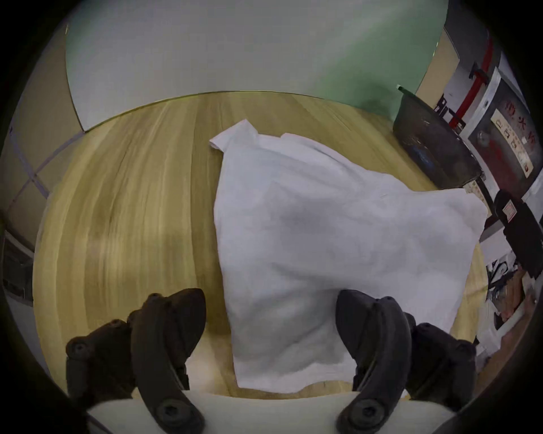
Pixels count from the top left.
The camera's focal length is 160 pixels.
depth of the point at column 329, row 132 I'd estimate 26.7 cm.
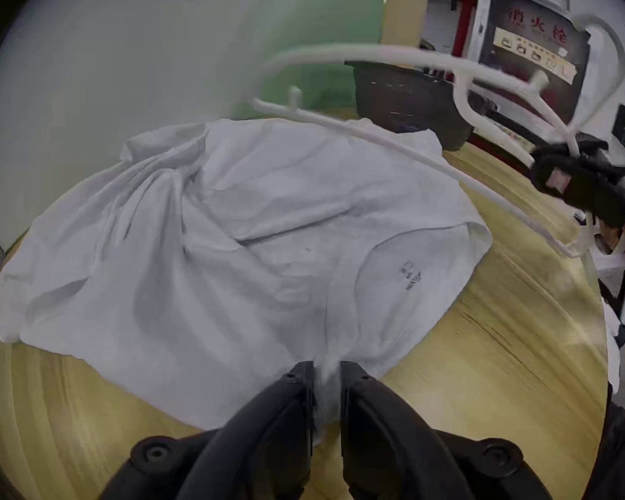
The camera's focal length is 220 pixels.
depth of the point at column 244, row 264 I'd estimate 15.6 cm.
